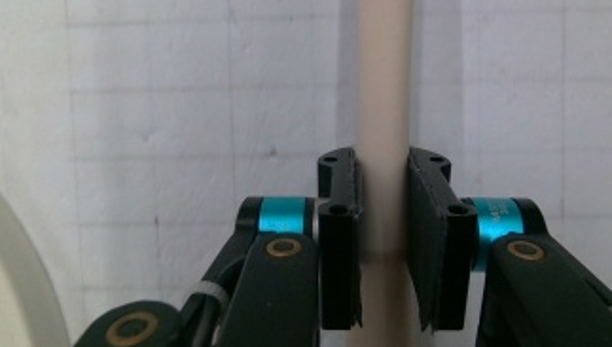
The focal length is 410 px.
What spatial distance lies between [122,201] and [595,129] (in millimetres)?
141

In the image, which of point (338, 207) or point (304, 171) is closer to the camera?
point (338, 207)

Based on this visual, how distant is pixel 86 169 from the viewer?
5.06 inches

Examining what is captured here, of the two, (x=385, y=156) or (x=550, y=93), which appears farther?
(x=550, y=93)

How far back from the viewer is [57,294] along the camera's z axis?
133mm

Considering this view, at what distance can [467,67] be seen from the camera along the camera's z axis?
114mm

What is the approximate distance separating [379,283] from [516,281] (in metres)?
0.034

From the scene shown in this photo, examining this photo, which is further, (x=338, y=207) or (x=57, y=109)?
(x=57, y=109)

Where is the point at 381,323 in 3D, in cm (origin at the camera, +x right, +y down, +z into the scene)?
(1.7, 3.2, 8.9)

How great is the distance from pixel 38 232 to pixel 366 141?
0.107 meters

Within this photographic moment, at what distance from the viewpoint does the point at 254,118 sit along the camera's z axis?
0.399 feet

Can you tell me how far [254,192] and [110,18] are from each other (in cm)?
6.6

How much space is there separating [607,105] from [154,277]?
143mm

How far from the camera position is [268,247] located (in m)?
0.069

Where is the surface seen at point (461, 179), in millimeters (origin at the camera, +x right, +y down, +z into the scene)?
(46, 2, 117)

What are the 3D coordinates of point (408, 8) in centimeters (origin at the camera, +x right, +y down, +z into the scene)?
(2.1, -3.4, 8.3)

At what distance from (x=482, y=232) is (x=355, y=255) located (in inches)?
0.93

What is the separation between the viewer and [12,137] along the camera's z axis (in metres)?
0.130

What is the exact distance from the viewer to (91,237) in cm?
13.0

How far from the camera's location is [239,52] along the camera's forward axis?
0.395 feet

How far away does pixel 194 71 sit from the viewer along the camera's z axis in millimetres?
122
